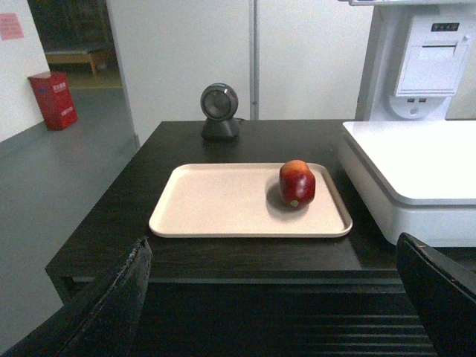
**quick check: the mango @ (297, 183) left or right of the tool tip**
right

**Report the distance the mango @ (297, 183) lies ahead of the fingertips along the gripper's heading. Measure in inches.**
12.7 inches

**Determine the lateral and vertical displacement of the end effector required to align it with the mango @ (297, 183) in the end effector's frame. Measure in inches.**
right: 2.9 inches, down: 6.4 inches

